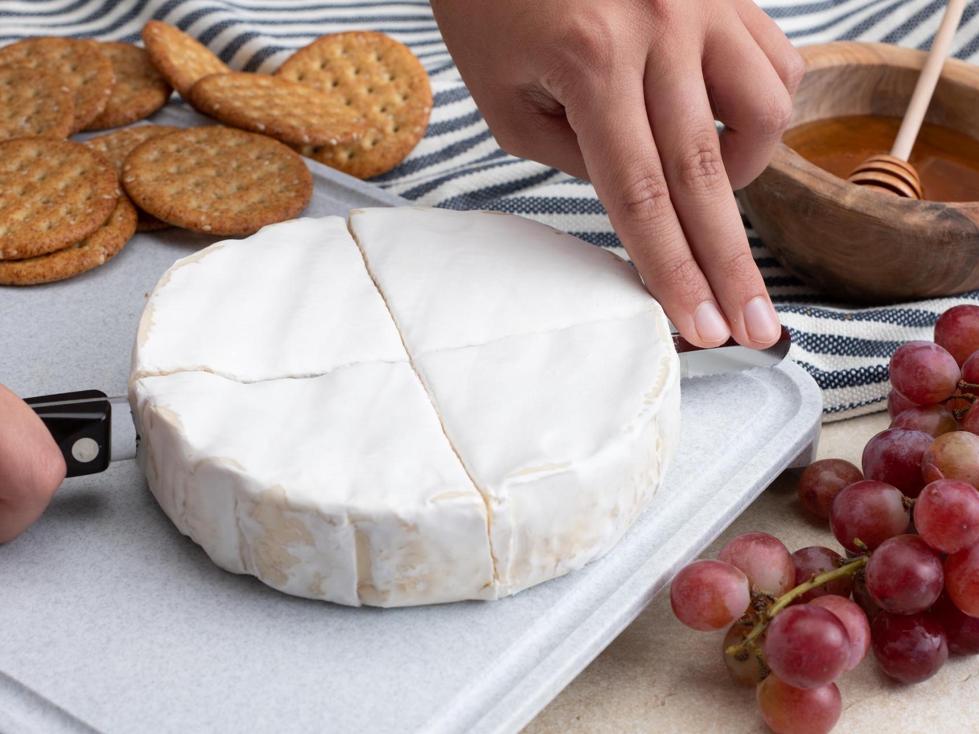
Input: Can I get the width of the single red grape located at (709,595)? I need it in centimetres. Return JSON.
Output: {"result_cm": 2.0}
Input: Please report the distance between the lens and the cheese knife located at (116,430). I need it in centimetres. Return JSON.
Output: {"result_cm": 45.2}
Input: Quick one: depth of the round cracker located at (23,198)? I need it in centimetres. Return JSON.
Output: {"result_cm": 53.8}
